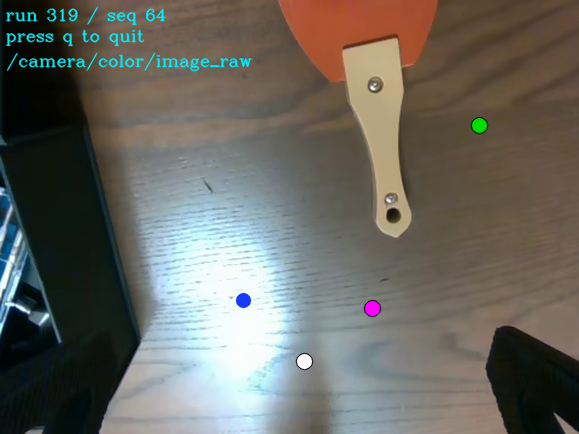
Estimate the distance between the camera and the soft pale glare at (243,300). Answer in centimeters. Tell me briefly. Maybe 31.0 centimetres.
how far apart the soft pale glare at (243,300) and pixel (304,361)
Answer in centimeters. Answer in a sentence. I get 7.8 centimetres.
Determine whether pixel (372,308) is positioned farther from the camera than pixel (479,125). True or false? True.
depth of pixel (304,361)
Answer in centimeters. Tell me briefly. 33.1 centimetres.
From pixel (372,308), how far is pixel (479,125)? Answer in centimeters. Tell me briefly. About 15.7 centimetres, straight-line.
